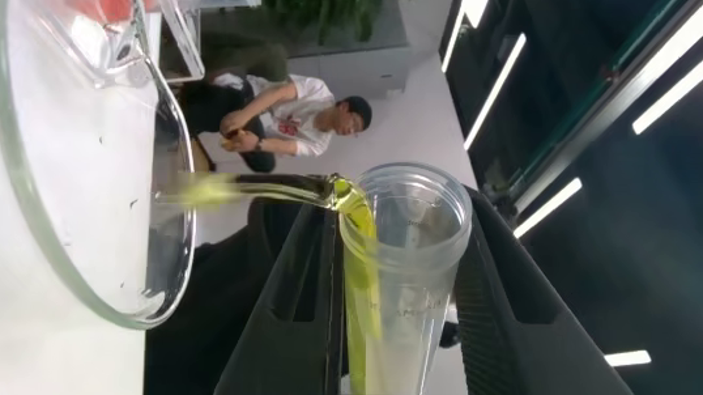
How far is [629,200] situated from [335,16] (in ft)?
9.951

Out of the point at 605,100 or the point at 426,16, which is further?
the point at 426,16

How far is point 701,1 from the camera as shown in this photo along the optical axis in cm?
253.0

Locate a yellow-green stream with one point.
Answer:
(255, 188)

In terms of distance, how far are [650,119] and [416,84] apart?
1977mm

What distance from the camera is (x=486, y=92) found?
5.041 metres

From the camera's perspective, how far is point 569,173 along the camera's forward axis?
4.327 metres

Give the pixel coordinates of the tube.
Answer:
(397, 288)

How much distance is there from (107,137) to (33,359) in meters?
0.159

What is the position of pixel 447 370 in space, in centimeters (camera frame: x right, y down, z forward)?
(64.9, 116.6, 279.3)

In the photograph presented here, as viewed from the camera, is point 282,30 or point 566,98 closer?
point 282,30

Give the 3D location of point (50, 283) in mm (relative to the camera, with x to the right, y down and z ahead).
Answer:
(-153, 44, 216)

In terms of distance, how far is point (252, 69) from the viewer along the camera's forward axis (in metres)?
2.348

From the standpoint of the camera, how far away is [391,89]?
12.504 feet

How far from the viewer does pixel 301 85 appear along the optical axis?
231.3 centimetres

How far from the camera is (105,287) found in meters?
0.267

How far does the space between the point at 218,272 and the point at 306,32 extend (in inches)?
109.10

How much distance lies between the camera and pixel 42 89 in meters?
0.237

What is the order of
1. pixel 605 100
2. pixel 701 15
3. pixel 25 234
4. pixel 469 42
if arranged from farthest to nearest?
1. pixel 469 42
2. pixel 605 100
3. pixel 701 15
4. pixel 25 234
